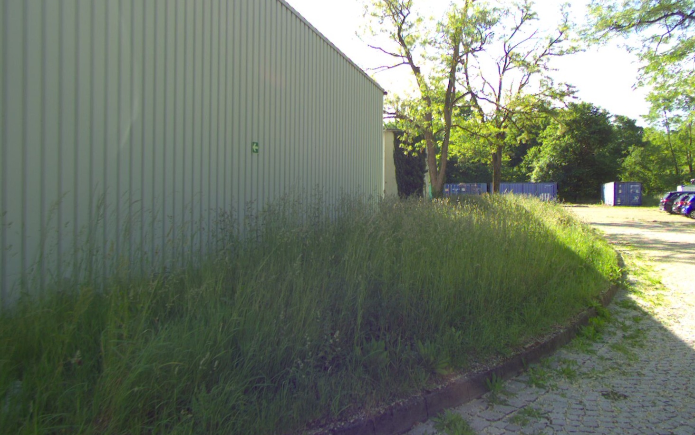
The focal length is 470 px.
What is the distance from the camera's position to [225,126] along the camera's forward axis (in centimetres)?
736

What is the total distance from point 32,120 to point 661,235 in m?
19.9

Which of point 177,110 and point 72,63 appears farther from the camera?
point 177,110

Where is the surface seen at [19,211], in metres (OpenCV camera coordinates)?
(-3.18, -0.06, 4.49)

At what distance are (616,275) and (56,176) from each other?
28.6 ft

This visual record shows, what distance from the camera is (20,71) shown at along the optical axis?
4443 millimetres

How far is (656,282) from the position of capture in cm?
861

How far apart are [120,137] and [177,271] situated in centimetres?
183

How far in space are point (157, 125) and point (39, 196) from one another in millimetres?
1820

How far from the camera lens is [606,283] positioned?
751 centimetres

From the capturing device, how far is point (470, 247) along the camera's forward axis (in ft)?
18.1

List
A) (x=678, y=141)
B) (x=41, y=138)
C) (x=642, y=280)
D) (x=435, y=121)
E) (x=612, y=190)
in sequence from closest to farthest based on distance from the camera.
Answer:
(x=41, y=138), (x=642, y=280), (x=435, y=121), (x=612, y=190), (x=678, y=141)

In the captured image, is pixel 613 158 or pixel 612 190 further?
pixel 613 158

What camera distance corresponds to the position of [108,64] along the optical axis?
5.36m

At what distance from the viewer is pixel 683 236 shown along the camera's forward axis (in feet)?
56.5

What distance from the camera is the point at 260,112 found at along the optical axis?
8236 millimetres

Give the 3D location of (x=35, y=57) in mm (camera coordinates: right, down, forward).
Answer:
(-3116, -1538, 4569)

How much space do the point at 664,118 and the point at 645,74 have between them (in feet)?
173

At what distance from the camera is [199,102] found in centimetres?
677

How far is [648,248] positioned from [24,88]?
15.3 metres

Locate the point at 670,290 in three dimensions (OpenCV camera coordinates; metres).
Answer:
(5.21, 1.12, 7.84)

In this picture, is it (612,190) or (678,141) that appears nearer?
(612,190)

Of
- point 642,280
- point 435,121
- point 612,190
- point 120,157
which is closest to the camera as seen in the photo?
point 120,157
